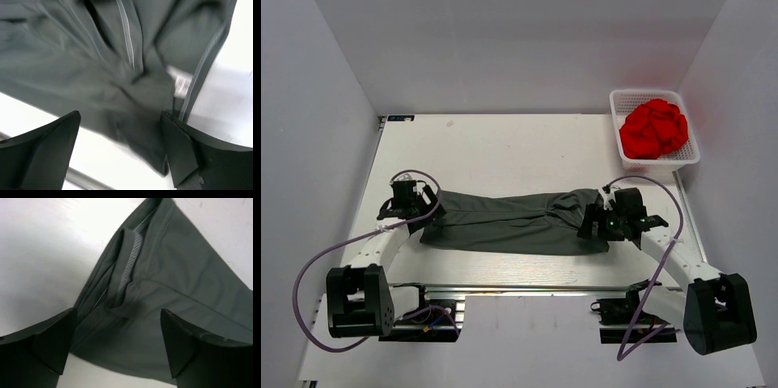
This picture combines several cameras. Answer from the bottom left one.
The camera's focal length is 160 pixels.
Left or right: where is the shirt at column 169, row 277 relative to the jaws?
right
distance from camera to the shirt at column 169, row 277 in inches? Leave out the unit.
8.0
